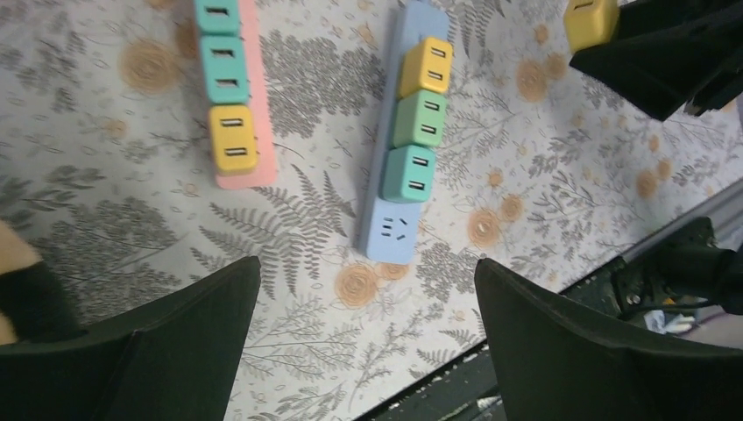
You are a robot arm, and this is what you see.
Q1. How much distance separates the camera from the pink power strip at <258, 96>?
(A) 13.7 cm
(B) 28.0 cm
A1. B

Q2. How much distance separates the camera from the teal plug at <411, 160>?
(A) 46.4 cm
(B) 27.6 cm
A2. B

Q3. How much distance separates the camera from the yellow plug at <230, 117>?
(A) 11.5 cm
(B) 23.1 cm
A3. B

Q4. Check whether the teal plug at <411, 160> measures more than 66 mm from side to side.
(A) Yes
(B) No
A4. B

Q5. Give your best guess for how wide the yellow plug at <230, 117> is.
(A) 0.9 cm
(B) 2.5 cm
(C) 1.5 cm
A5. B

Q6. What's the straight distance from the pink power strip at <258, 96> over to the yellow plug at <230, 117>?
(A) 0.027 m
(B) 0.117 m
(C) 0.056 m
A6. C

